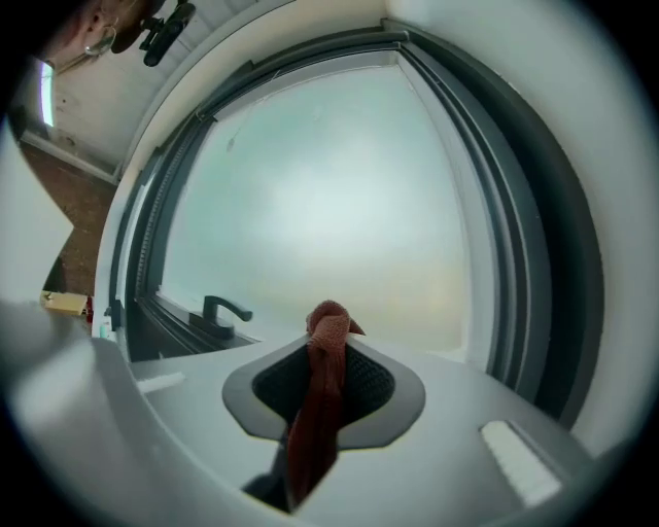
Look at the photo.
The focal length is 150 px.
**How far is the surface at (211,280) away from the surface at (434,157), in centimetres?**
46.0 centimeters or so.

**Guess how far the surface at (191,211) is from the lens. Use centimetres.**
Maybe 36.7 centimeters.

**Determine the distance from the surface at (337,204) to the surface at (196,282). Use centimetres.**
Close to 35.4 centimeters.

**At what distance from the camera does the surface at (196,282) appear, in centimetres?**
The camera is 29.3 centimeters from the surface at (196,282).

**Camera distance of the surface at (434,157), in centimetres?**
I'd say 19.0 centimeters.

**I want to know how far the surface at (384,299) is from the camera. Use centimetres.**
The camera is 18.1 centimeters from the surface at (384,299).

**How far away from the viewer does the surface at (337,204) sit, in centimetres?**
Its depth is about 22.2 centimeters.

